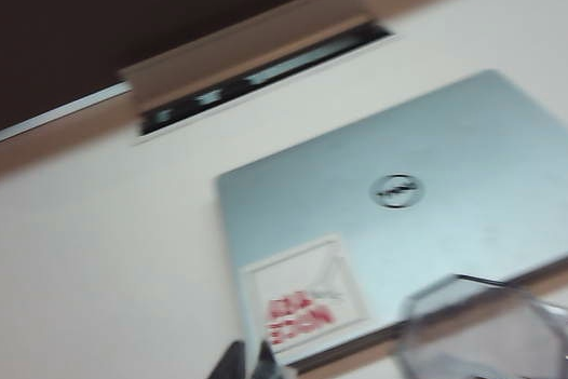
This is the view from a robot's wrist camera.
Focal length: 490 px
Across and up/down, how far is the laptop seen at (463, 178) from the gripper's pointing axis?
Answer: You'd move 14.7cm to the right and 13.5cm down.
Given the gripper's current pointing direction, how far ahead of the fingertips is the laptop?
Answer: The laptop: 29.6cm.
